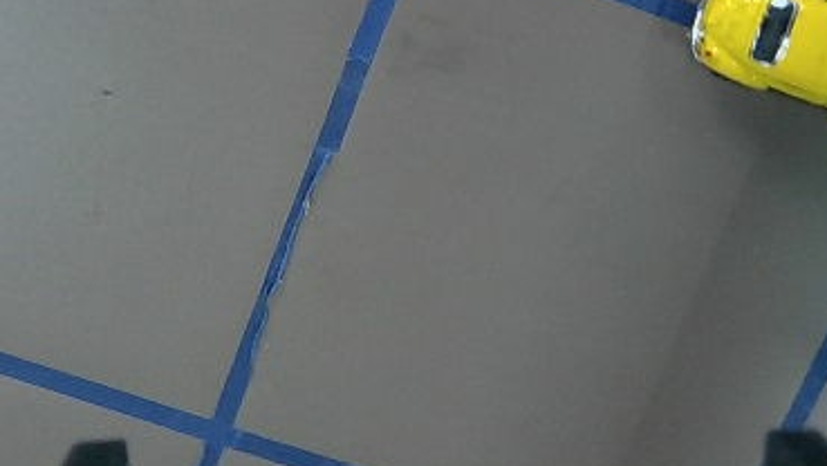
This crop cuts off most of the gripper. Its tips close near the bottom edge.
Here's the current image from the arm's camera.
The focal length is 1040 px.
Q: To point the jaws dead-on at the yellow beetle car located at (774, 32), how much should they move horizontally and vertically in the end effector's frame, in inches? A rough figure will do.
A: Right by 6 inches, up by 2 inches.
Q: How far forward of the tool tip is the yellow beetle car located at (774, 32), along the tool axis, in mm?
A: About 240 millimetres.
